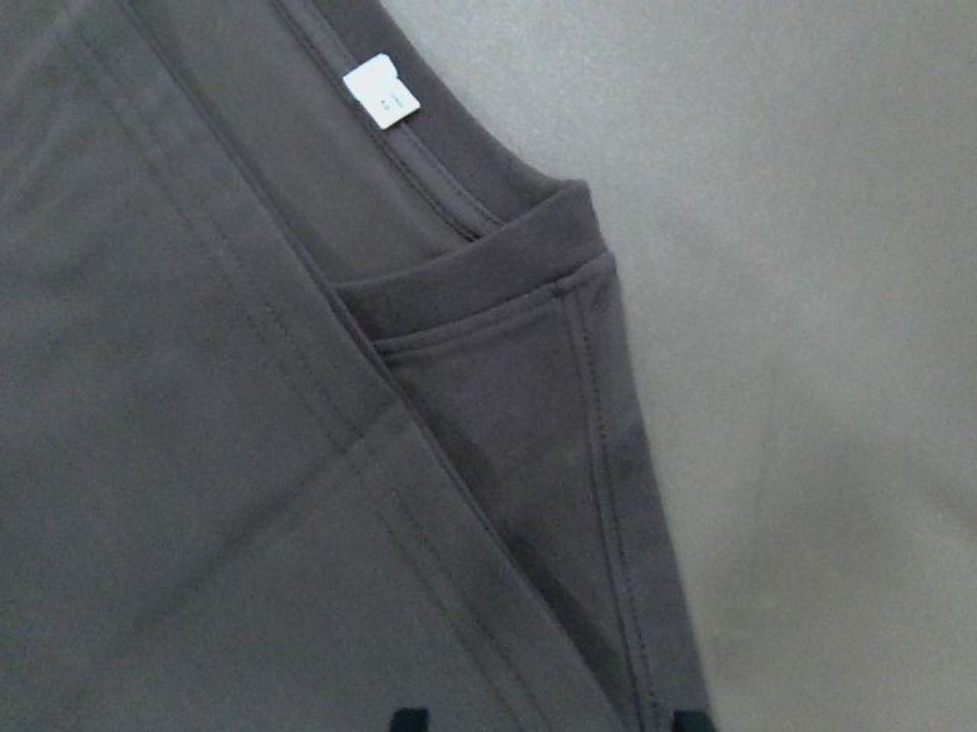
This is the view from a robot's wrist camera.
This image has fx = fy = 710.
What depth does the camera see the white label at (371, 83) at? (Unit: inches) A rough figure will do. 7 inches
Does the white label at (371, 83) measure wider than 1 inch across? Yes or no? no
